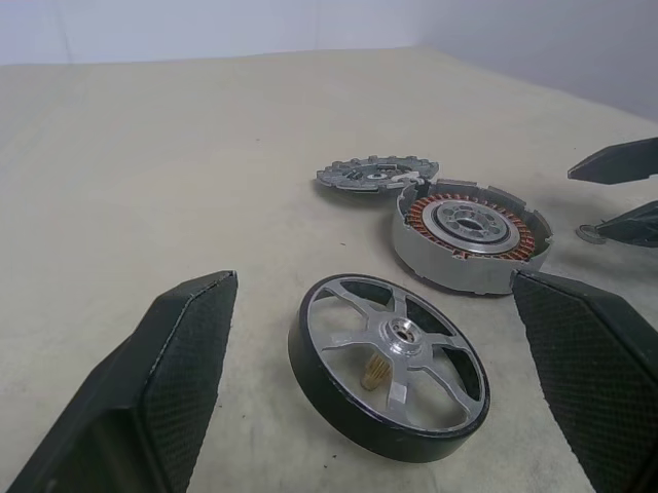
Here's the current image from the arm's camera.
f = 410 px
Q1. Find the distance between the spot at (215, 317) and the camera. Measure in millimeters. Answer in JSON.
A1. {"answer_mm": 85}

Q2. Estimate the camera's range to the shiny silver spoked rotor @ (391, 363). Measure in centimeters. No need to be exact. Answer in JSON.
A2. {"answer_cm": 14}

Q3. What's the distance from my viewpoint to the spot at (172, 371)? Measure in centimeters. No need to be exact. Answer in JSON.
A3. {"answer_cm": 7}

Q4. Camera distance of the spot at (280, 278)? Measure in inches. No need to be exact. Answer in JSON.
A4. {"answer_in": 8}

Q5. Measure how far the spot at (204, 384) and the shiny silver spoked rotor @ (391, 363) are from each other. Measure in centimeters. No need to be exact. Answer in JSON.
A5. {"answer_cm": 7}

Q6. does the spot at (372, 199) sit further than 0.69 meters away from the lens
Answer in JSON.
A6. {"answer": false}

